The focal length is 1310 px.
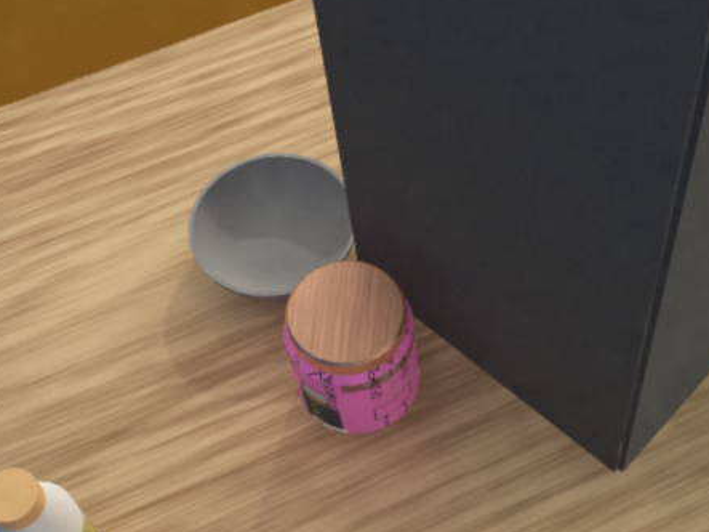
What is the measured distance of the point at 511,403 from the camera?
0.846m

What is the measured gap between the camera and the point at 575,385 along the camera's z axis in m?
0.765

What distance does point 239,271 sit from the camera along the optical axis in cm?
91.1

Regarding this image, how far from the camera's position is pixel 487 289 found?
0.764 m

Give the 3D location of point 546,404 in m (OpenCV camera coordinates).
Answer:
(0.121, 0.088, 0.820)

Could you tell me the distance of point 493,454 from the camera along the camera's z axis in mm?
829

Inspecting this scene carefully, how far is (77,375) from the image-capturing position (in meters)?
0.887

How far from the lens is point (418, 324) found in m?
0.883

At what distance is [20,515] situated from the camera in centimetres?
69.2

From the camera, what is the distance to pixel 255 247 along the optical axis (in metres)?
0.922

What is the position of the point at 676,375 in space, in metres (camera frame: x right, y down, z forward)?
(0.190, 0.065, 0.763)
